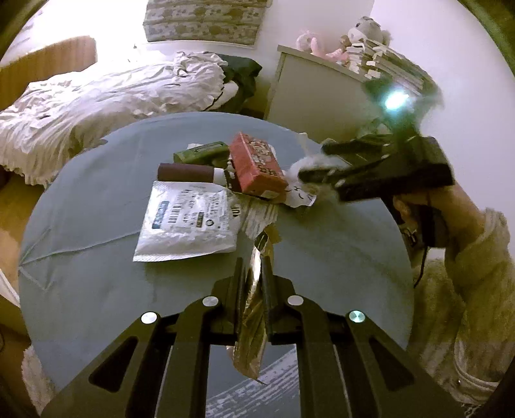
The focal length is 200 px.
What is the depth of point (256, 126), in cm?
39.5
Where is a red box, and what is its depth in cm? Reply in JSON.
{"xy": [256, 167], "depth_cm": 21.4}
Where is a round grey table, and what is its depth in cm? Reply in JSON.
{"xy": [97, 273], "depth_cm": 13.3}
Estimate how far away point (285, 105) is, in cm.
66.6
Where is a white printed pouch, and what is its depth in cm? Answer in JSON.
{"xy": [190, 222], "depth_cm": 17.3}
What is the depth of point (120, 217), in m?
0.181
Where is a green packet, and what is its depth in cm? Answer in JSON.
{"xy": [201, 152], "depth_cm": 26.1}
